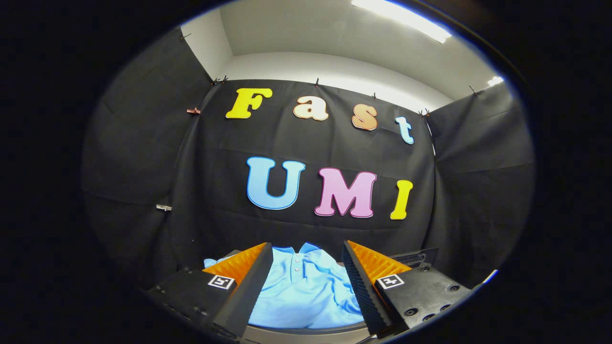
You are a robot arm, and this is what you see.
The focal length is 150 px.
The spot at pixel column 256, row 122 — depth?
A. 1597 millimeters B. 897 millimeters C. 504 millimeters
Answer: B. 897 millimeters
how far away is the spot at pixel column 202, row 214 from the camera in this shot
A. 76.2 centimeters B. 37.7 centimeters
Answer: A. 76.2 centimeters
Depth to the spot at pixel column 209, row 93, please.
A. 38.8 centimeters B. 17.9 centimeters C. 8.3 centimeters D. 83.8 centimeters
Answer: D. 83.8 centimeters
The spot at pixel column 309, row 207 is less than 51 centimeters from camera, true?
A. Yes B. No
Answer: B. No
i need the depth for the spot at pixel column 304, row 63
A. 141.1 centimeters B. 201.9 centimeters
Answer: A. 141.1 centimeters
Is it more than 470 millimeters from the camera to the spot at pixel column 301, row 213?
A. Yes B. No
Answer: A. Yes
